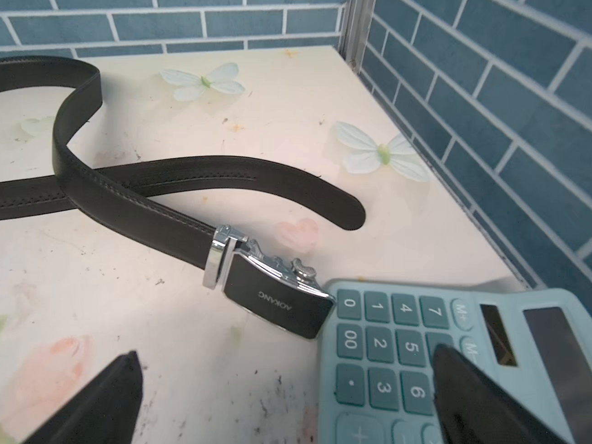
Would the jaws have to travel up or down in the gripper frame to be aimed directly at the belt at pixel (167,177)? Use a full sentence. For pointing at the belt at pixel (167,177), the required vertical shift in the gripper's own frame is down.
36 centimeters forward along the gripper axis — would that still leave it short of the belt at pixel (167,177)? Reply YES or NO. NO.
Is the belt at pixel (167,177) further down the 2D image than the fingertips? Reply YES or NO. NO.
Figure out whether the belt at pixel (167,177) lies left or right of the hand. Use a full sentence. With respect to the fingers, the belt at pixel (167,177) is located on the left.
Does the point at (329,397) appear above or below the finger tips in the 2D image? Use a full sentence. In the 2D image, the point at (329,397) is below the finger tips.
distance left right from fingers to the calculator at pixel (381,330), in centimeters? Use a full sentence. I need to move sideways to line up with the calculator at pixel (381,330), and the move is 6.5 centimeters right.
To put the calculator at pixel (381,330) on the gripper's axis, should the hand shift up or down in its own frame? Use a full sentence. In the gripper's frame, pointing straight at the calculator at pixel (381,330) requires the gripper to move down.
